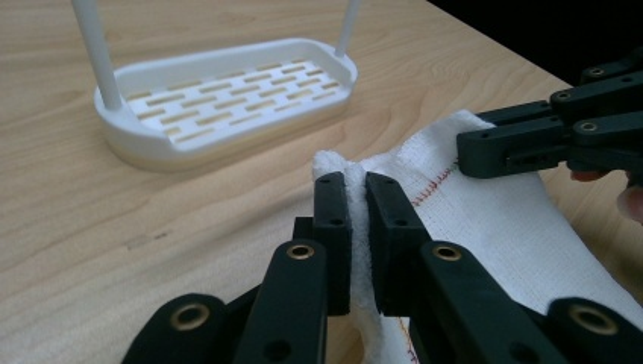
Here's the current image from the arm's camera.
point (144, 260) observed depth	5.4 inches.
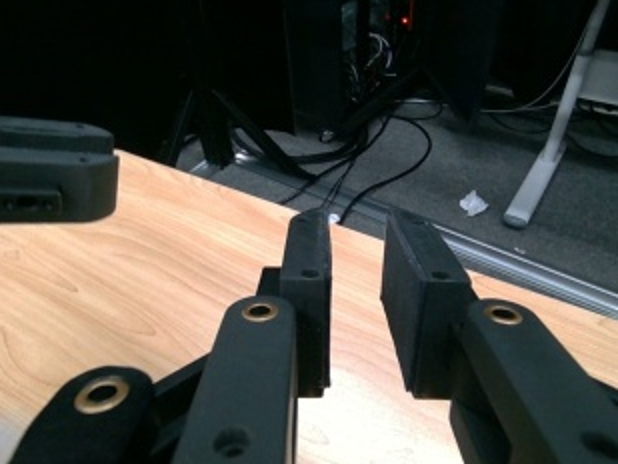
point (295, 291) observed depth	3.0 inches.
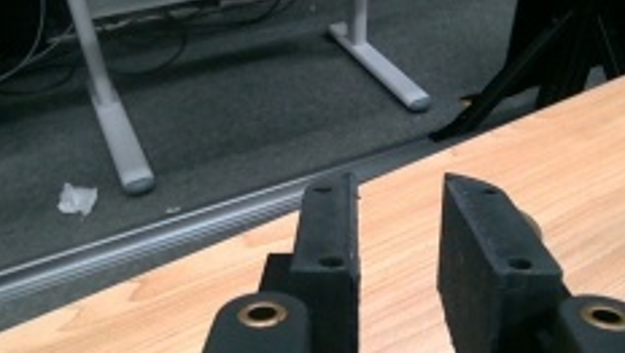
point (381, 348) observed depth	12.3 inches.
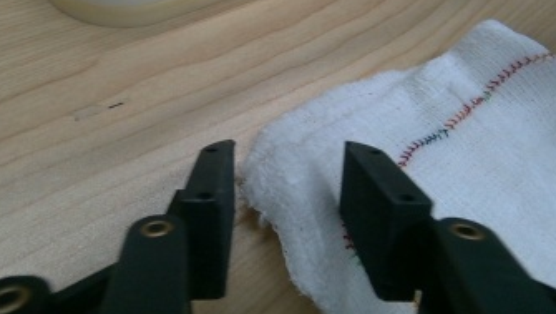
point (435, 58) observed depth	5.9 inches.
